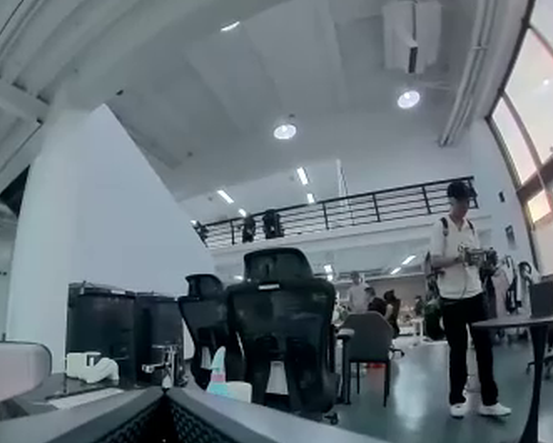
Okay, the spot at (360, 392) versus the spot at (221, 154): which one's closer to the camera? The spot at (360, 392).
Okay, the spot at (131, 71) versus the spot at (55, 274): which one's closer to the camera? The spot at (55, 274).
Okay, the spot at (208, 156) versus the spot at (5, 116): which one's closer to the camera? The spot at (5, 116).
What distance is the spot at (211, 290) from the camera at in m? 1.52 m.
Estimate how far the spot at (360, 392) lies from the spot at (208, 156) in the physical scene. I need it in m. 6.41 m.
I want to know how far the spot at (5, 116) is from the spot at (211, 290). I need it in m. 2.39 m.
